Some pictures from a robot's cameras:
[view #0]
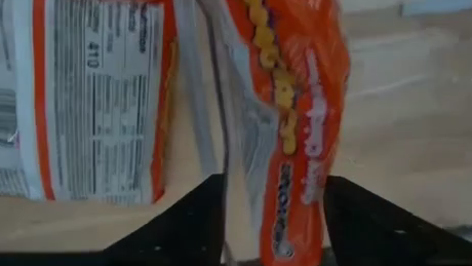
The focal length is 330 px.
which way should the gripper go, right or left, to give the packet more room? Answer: right
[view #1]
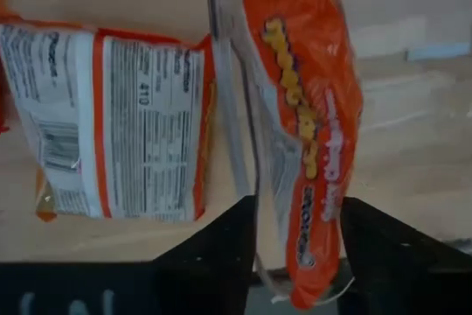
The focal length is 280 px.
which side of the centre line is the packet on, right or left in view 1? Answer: left
